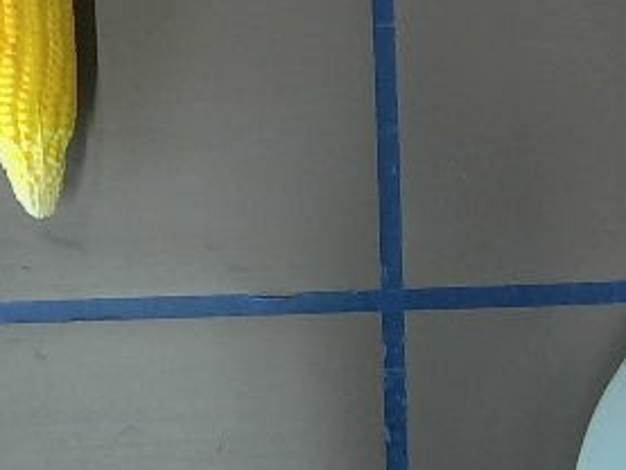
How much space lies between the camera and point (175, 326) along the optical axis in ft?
1.54

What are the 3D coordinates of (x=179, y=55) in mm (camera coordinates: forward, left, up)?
(459, 59, 80)

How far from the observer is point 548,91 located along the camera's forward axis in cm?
46.3

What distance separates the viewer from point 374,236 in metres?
0.47

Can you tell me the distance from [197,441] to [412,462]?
0.10m

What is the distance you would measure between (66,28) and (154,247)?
105mm

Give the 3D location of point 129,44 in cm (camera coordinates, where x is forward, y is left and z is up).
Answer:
(45.8, 8.2, 8.5)

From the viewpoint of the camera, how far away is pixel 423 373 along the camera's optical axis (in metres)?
0.47

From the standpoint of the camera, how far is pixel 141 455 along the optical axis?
47.6cm

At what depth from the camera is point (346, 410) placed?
1.561 feet

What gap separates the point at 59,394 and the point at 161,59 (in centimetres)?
15.8

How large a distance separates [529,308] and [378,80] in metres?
0.12

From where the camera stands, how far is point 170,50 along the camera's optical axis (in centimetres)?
45.8

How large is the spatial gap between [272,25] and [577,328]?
190mm

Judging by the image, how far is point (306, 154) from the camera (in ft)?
1.52

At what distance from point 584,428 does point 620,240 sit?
0.279ft

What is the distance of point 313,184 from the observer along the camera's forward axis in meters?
0.47

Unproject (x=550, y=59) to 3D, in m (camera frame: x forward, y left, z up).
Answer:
(0.462, -0.104, 0.077)
